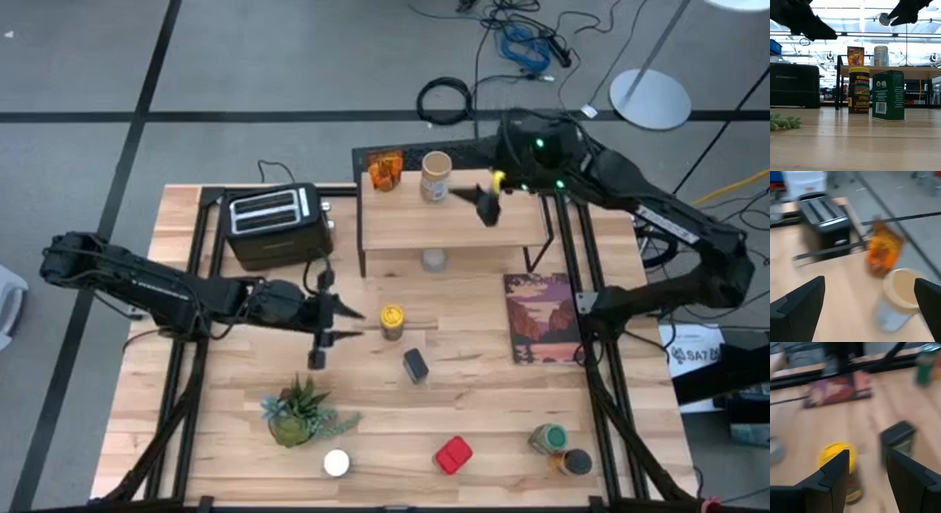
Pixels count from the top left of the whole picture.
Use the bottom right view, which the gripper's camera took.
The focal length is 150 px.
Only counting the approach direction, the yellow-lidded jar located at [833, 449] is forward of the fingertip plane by 8.2cm.
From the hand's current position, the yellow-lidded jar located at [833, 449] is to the left.
